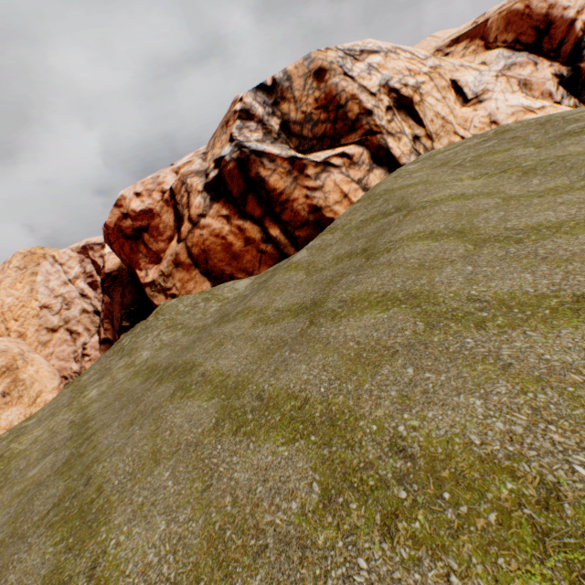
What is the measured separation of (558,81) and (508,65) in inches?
180

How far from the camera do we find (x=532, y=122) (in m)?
14.9

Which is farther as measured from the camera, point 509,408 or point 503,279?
point 503,279

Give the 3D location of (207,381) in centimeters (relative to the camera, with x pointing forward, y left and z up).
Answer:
(752, 220, -229)

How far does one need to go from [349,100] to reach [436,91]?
7.79 meters

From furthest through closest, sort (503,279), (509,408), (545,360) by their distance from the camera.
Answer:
(503,279)
(545,360)
(509,408)

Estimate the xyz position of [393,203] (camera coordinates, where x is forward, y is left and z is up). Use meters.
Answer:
(12.92, -4.46, 3.94)

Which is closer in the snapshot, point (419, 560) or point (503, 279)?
point (419, 560)

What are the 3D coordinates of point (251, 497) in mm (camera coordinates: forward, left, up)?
(3557, 495, -2495)

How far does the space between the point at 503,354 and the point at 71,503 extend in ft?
26.4

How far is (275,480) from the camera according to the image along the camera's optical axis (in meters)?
3.62

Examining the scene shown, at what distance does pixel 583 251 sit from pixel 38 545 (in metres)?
10.7

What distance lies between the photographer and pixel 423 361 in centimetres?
426

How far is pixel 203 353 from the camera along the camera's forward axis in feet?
31.9

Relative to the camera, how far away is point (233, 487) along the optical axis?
3.87 m

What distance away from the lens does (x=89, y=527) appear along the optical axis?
4.64 meters

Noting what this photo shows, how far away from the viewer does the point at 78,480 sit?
6.65 meters

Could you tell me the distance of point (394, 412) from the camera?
3705 mm

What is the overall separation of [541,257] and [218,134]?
2483cm

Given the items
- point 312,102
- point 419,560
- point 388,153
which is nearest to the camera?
point 419,560

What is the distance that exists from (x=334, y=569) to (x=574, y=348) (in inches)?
139

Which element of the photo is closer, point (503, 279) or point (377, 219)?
point (503, 279)

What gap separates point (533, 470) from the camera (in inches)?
98.4
